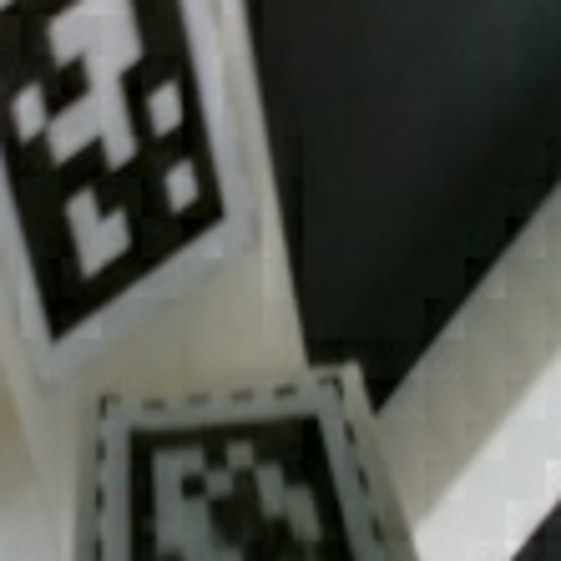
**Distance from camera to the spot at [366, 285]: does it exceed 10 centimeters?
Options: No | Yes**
Yes

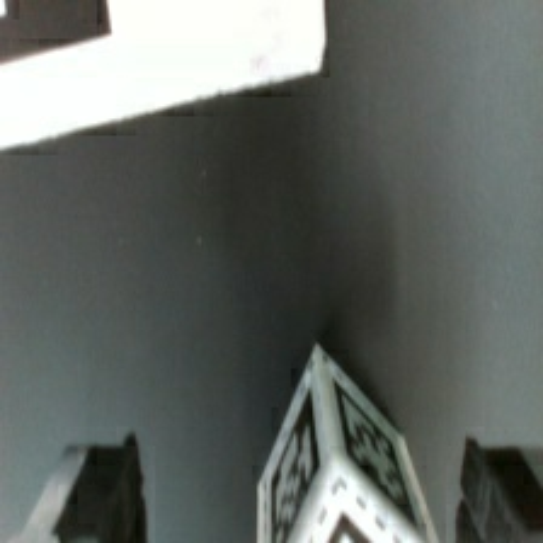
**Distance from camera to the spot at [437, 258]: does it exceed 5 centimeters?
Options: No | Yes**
Yes

